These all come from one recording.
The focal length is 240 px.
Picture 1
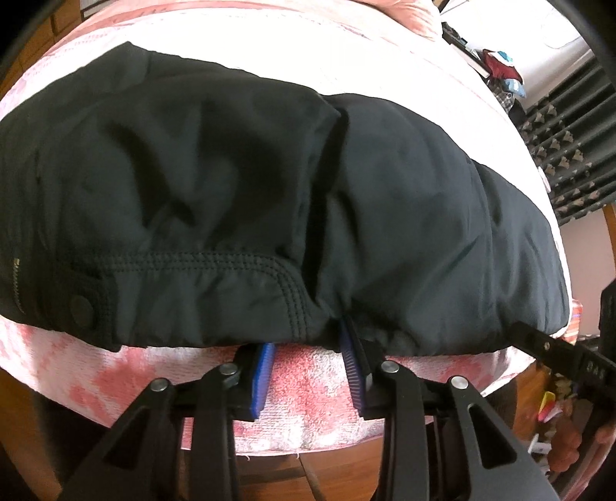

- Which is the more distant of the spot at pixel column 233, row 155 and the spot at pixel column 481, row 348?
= spot at pixel column 481, row 348
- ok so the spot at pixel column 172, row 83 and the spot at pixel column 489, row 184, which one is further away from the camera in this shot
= spot at pixel column 489, row 184
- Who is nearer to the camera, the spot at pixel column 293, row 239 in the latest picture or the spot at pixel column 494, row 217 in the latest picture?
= spot at pixel column 293, row 239 in the latest picture
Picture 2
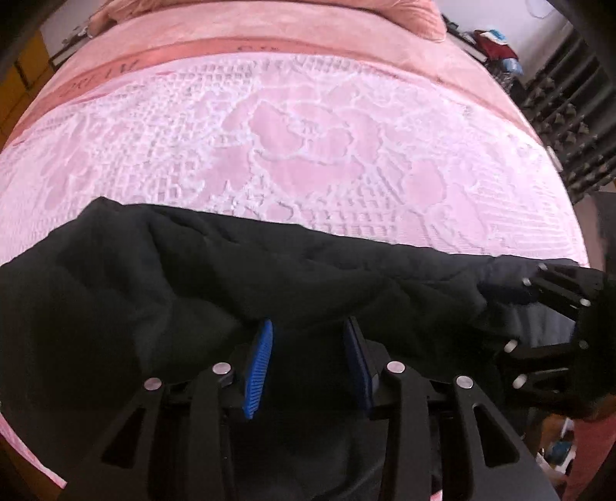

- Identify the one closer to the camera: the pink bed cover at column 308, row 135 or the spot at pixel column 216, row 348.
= spot at pixel column 216, row 348
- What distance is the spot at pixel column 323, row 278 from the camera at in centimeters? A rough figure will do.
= 13
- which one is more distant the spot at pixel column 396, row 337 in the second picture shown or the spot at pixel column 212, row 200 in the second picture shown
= spot at pixel column 212, row 200 in the second picture shown
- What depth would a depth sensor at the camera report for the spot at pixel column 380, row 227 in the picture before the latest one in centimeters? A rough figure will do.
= 11
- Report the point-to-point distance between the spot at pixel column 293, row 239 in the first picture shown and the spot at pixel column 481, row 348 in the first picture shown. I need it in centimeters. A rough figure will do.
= 15
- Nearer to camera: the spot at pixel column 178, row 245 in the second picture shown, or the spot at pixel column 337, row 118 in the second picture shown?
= spot at pixel column 178, row 245 in the second picture shown
